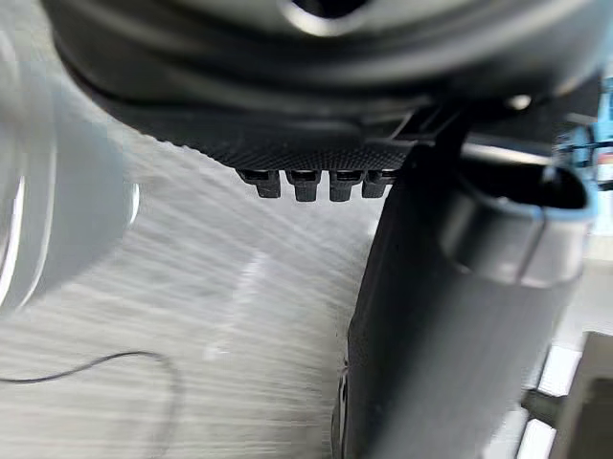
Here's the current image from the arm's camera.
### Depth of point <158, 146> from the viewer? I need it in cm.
56.1 cm

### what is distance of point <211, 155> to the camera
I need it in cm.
7.3 cm

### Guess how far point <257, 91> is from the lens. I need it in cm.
4.6 cm

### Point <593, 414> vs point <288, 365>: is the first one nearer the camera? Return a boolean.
true

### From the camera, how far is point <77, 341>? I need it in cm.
52.3 cm

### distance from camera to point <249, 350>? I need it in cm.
76.9 cm

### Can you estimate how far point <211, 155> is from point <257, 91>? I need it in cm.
3.2 cm

